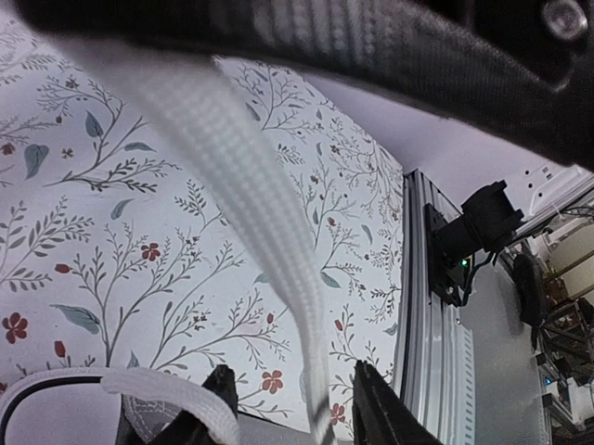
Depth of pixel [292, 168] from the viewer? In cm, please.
35.2 centimeters.
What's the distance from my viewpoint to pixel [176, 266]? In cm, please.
20.7 centimeters.
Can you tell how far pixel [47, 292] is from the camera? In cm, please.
14.2 centimeters.
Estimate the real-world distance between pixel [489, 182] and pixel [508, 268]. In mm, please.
274 millimeters.
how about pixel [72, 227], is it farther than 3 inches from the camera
Yes.
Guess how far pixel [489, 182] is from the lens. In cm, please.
62.4 centimeters.
